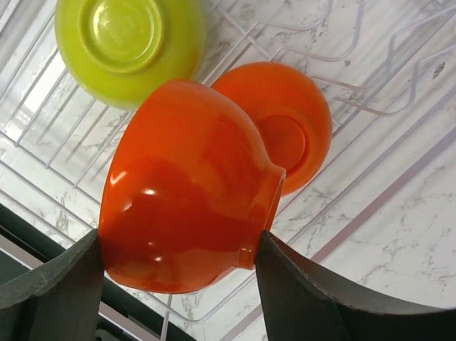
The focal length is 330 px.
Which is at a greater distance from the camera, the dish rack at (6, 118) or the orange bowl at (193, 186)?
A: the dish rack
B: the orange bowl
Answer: A
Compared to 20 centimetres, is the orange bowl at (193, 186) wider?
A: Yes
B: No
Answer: B
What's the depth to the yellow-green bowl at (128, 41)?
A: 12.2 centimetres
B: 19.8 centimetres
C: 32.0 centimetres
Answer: B
